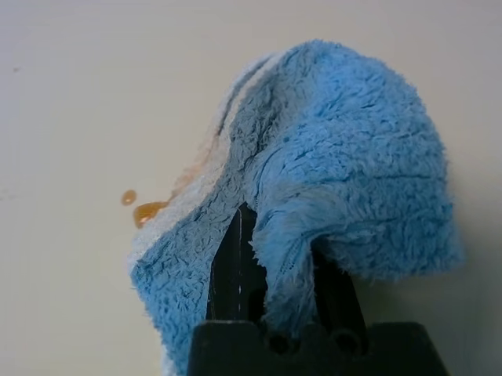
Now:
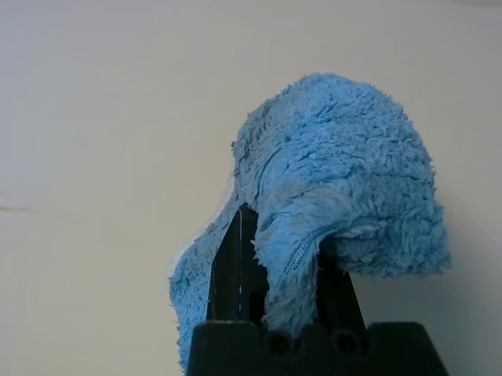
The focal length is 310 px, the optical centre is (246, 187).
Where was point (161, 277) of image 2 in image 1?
[98, 192]
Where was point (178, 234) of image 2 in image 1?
[118, 131]
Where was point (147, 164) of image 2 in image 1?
[68, 59]
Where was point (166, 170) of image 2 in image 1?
[95, 59]
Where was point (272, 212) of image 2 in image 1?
moved
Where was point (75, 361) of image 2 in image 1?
out of view
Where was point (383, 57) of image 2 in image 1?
out of view
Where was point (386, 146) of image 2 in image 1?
moved
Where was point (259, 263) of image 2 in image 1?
on the gripper
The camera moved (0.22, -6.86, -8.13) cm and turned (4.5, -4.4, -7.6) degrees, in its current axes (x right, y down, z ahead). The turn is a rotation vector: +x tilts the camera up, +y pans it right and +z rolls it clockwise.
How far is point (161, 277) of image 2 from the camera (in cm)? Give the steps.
Match in image 1: (98, 192)
Lens distortion: small
Corrected for the turn = (98, 192) rotated by (-4.5, 4.4, 7.6) degrees = (125, 198)
Parallax in y = 198 − 277 = -79 px
Pixels from centre = 198 − 187 = 11 px
Depth = (focal length × move down − pixels from centre × move ahead) / parallax = (310 × (-6.86) − 11 × (-8.13)) / (-79) = (-2126.6 − (-89.43)) / (-79) = -2037.17 / (-79) = 25.8 cm
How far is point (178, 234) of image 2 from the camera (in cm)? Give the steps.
Match in image 1: (118, 131)
Lens distortion: small
Corrected for the turn = (118, 131) rotated by (-4.5, 4.4, 7.6) degrees = (153, 143)
Parallax in y = 143 − 234 = -91 px
Pixels from centre = 143 − 187 = -44 px
Depth = (focal length × move down − pixels from centre × move ahead) / parallax = (310 × (-6.86) − (-44) × (-8.13)) / (-91) = (-2126.6 − 357.72) / (-91) = -2484.32 / (-91) = 27.3 cm
